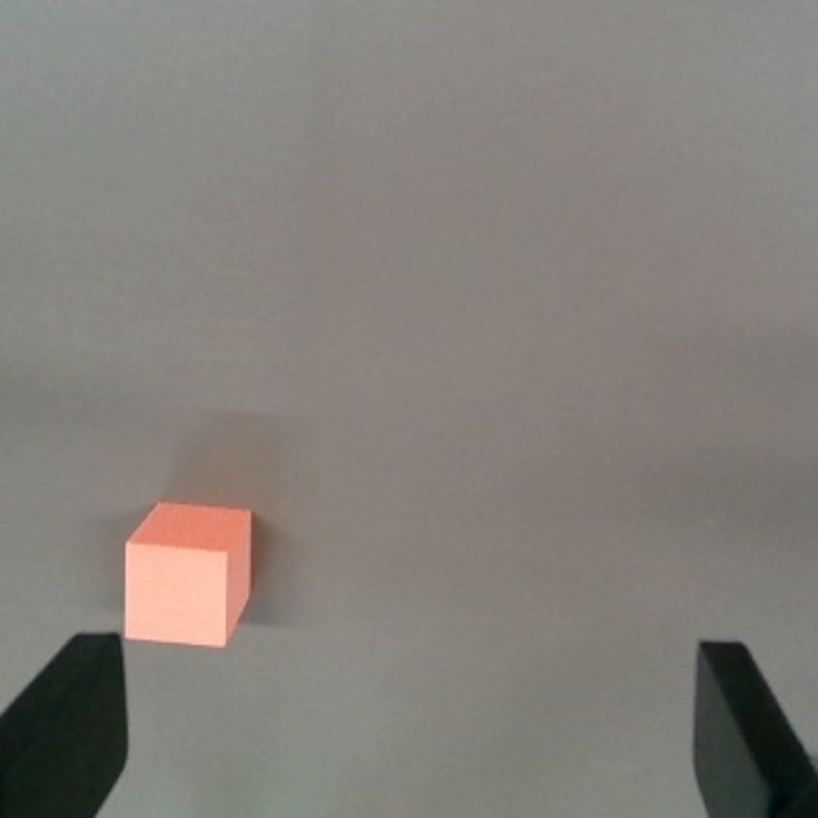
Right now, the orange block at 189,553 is 438 millimeters from the gripper tips.
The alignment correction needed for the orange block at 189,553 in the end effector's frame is 156 millimeters left and 130 millimeters down.
